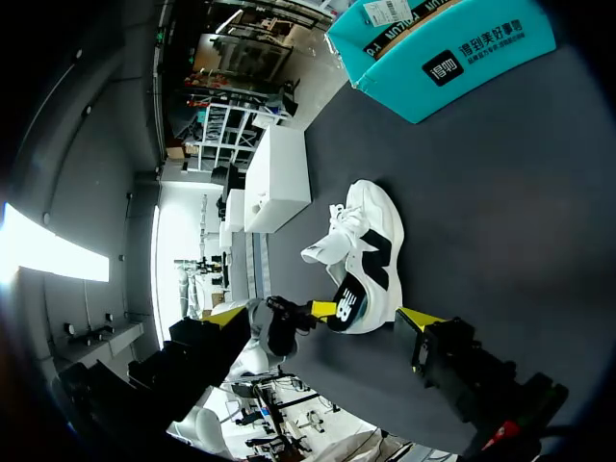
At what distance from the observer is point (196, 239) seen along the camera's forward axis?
407.4cm

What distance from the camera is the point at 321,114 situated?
60.0 centimetres

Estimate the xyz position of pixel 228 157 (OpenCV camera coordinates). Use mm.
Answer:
(-2326, -1973, 4352)

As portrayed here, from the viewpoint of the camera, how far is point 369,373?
39.1cm

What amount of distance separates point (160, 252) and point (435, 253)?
17.015 ft

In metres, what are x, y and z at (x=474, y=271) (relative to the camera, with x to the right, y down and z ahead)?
(0.221, 0.051, 0.232)

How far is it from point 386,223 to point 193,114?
141.60 inches

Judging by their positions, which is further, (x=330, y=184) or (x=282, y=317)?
(x=330, y=184)

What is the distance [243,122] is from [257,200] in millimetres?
3309

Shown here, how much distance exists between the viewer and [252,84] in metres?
2.624

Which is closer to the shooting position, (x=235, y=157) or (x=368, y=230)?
(x=368, y=230)

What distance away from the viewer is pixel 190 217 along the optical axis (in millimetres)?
4086

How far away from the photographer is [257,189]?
0.829m

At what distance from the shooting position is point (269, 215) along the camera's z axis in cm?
68.5

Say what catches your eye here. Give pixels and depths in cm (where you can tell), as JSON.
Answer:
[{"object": "teal shoebox", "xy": [452, 53]}, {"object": "shoe", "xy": [365, 243], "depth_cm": 33.4}]

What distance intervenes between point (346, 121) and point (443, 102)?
29.4 centimetres

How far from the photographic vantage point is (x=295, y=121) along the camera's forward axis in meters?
2.762

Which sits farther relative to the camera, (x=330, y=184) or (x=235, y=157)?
(x=235, y=157)
